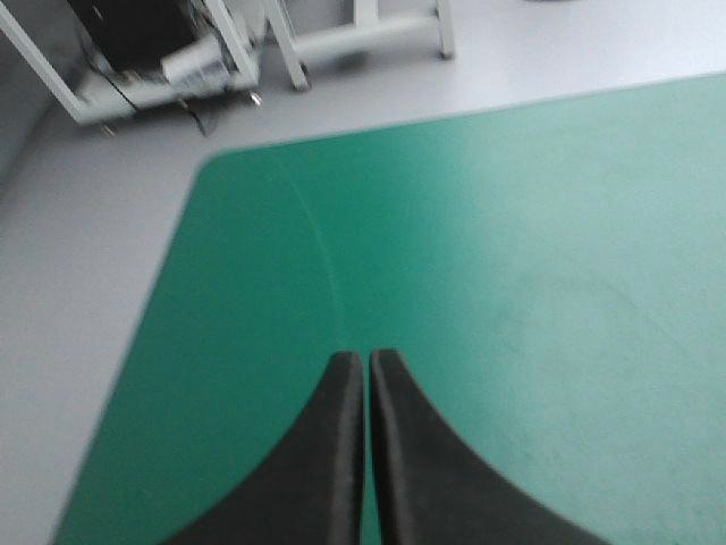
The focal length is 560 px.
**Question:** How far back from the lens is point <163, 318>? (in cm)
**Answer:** 54.5

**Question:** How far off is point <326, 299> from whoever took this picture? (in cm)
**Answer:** 50.7

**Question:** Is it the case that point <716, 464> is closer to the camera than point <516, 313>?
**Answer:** Yes.

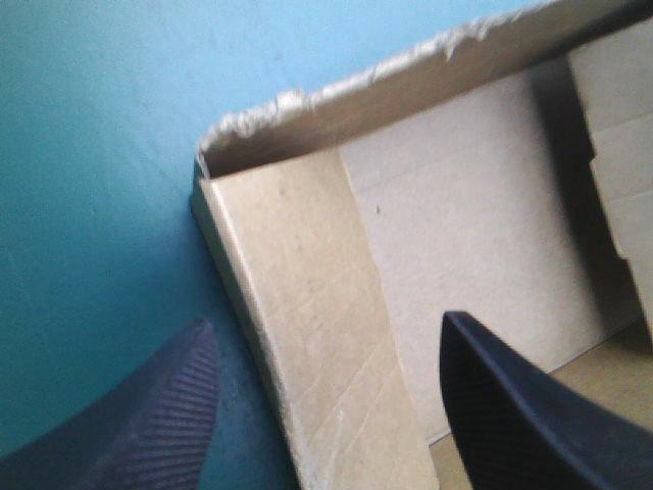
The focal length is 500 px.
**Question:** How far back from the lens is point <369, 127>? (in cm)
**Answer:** 27.5

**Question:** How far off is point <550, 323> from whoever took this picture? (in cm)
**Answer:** 32.2

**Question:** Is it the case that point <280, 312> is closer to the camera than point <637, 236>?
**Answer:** Yes.

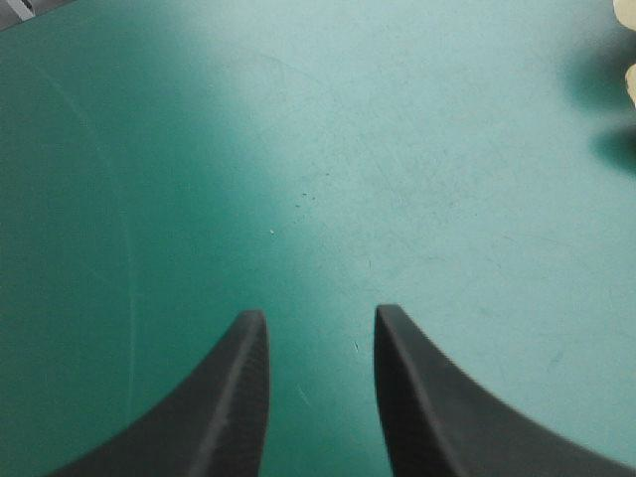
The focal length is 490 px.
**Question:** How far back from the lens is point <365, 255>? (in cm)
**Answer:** 42.2

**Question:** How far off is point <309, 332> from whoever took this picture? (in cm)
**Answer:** 39.8

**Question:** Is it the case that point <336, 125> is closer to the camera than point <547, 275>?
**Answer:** No.

